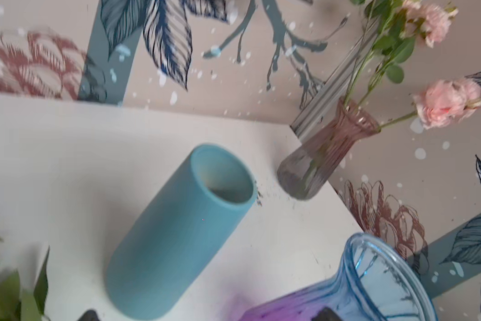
I need the width of the blue cylinder vase at (188, 221). I need it in centimetres. Number only.

7.8

What would the blue cylinder vase at (188, 221) measure tip to tip? I need it in centimetres. Number only.

21.4

